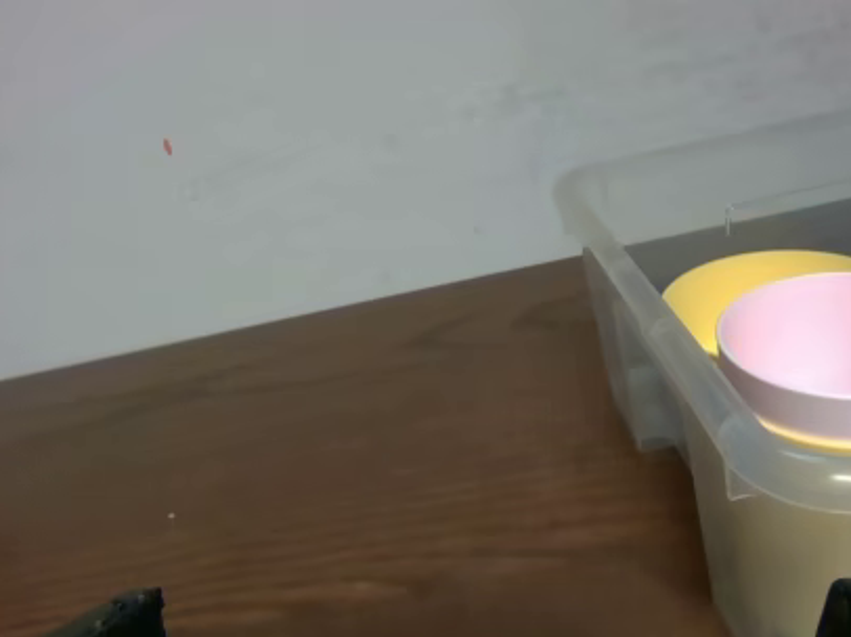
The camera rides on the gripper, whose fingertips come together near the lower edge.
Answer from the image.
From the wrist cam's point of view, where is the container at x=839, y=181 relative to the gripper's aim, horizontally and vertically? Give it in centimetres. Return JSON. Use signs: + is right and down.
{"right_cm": 20.1, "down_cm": -0.5}
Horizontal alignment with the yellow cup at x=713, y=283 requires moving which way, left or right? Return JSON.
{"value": "right"}
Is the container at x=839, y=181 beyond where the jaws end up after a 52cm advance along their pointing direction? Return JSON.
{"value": false}
